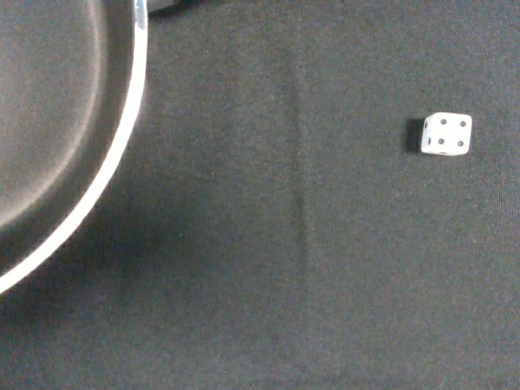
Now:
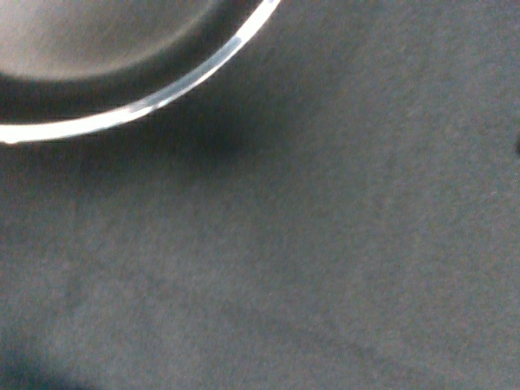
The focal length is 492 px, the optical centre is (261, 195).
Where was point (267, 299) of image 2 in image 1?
[236, 365]
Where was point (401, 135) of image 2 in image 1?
[299, 174]
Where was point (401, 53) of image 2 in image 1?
[271, 104]
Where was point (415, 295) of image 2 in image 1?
[365, 311]
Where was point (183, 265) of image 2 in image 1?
[148, 363]
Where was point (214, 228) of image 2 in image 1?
[164, 319]
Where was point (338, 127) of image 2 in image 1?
[242, 188]
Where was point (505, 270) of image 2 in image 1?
[435, 259]
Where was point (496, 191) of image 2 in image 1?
[398, 193]
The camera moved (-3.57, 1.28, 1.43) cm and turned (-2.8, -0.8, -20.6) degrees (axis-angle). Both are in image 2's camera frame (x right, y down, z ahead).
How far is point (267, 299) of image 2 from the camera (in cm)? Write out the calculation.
In image 1: (236, 365)
Lens distortion: small
Corrected for the turn = (236, 365) rotated by (2.8, 0.8, 20.6) degrees = (190, 321)
Disparity in x = 190 − 267 = -77 px
Pixels from centre = 190 − 261 = -71 px
Depth = (focal length × move right − pixels from centre × move ahead) / disparity = (492 × (-3.57) − (-71) × 1.43) / (-77) = (-1756.44 − (-101.53)) / (-77) = -1654.91 / (-77) = 21.5 cm
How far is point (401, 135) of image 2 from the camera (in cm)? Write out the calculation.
In image 1: (299, 174)
Lens distortion: small
Corrected for the turn = (299, 174) rotated by (2.8, 0.8, 20.6) degrees = (315, 166)
Disparity in x = 315 − 401 = -86 px
Pixels from centre = 315 − 261 = 54 px
Depth = (focal length × move right − pixels from centre × move ahead) / disparity = (492 × (-3.57) − 54 × 1.43) / (-86) = (-1756.44 − 77.22) / (-86) = -1833.66 / (-86) = 21.3 cm
